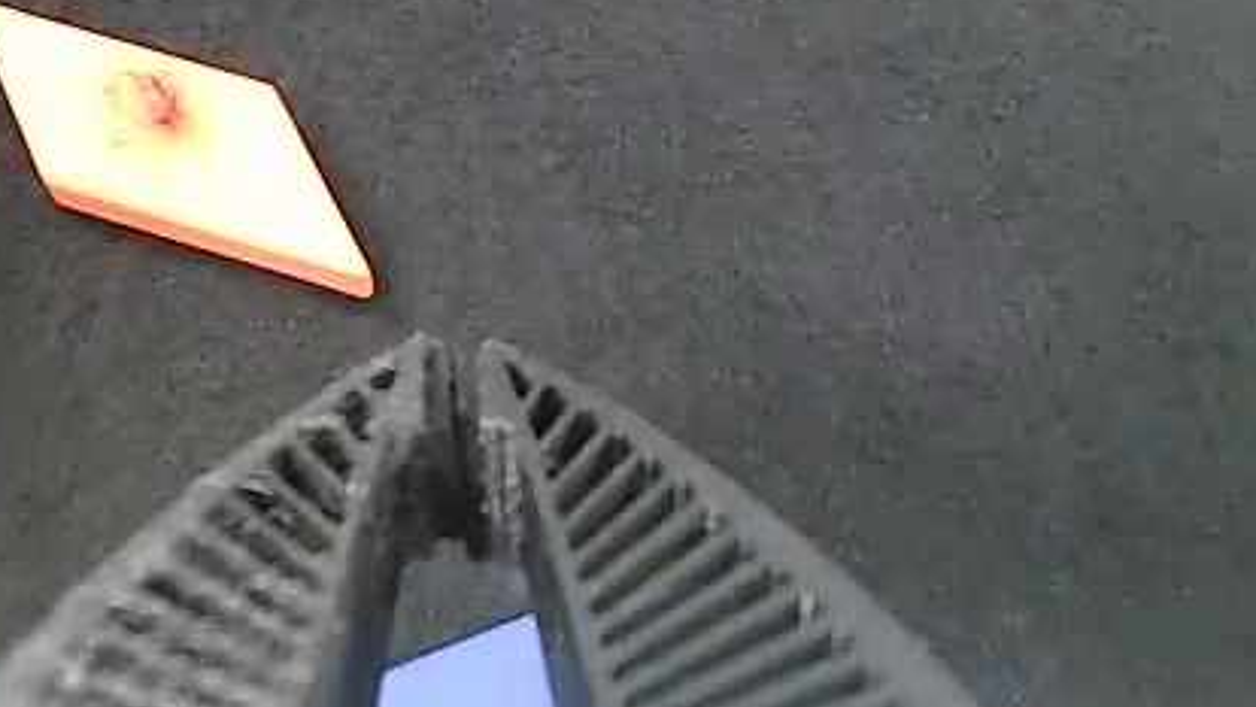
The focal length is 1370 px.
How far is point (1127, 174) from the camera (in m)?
0.22
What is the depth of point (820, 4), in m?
0.23
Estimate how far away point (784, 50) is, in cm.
22.4
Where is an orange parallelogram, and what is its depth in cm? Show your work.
Pixel: (174, 147)
Opposite edges: (146, 229), (197, 63)
Size in pixels = √((197 − 146)² + (229 − 63)²) = 174 px
Real size ≈ 2.6 cm
Distance from the camera = focal length × real size / size in pixels = 1370 × 2.6 / 174 = 20.5 cm
